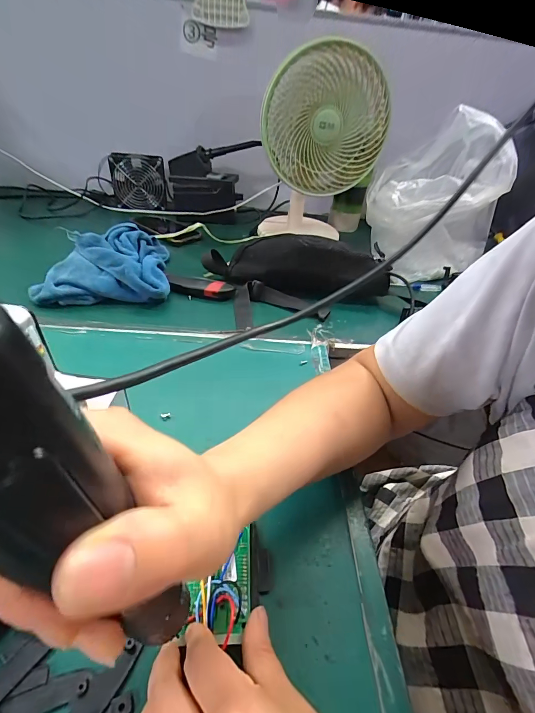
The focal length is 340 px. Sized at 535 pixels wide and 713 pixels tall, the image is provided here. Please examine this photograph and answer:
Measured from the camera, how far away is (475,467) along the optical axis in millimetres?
275

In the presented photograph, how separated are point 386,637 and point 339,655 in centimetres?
3.5

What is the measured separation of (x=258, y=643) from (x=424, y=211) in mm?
694

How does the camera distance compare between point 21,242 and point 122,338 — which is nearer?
point 122,338

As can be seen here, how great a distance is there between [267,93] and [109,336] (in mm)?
468

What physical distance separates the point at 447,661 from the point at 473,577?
0.09m

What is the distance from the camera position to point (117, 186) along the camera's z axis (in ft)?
2.80

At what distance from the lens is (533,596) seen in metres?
0.22

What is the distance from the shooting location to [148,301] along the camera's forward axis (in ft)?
1.75

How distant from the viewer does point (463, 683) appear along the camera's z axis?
284 mm

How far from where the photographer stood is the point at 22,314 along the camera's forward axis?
0.811ft

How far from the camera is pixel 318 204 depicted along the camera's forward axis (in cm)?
91.8

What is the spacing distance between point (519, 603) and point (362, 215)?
850mm

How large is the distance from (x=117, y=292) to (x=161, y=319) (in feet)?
0.29

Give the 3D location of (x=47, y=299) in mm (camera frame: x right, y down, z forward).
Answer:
(-325, -84, 503)

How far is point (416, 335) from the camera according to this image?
0.28 meters

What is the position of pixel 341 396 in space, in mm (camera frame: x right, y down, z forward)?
(60, 32, 276)

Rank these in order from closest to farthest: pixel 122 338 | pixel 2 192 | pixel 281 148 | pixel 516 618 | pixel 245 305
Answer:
pixel 516 618 → pixel 122 338 → pixel 245 305 → pixel 281 148 → pixel 2 192

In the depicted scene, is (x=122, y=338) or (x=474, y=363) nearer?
(x=474, y=363)

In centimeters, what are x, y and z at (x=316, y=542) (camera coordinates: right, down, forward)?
(4.0, 15.1, 27.7)

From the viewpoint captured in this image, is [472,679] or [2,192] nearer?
[472,679]

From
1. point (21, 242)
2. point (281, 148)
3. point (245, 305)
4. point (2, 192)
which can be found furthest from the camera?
point (2, 192)

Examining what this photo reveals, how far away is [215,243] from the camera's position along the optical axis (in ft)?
2.45
